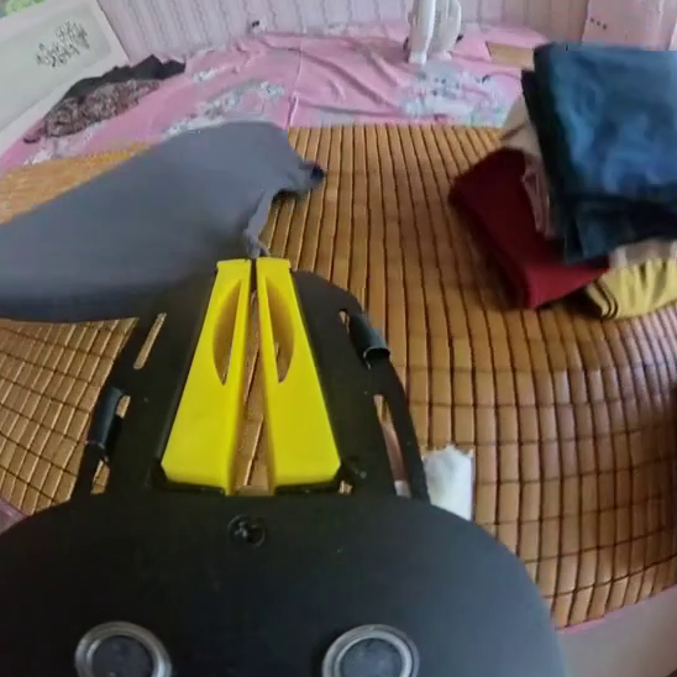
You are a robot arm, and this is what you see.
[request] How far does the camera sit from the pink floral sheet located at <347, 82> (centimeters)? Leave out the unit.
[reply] 87.8
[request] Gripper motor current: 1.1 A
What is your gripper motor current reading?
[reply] 1.1 A
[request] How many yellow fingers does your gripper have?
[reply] Two
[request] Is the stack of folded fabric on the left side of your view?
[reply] No, the stack of folded fabric is on the right side.
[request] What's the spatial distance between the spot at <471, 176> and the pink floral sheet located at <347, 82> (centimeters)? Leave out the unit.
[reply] 65.8
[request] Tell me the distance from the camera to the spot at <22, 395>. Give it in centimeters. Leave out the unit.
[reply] 39.3
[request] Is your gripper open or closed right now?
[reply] Nearly closed, with a narrow gap
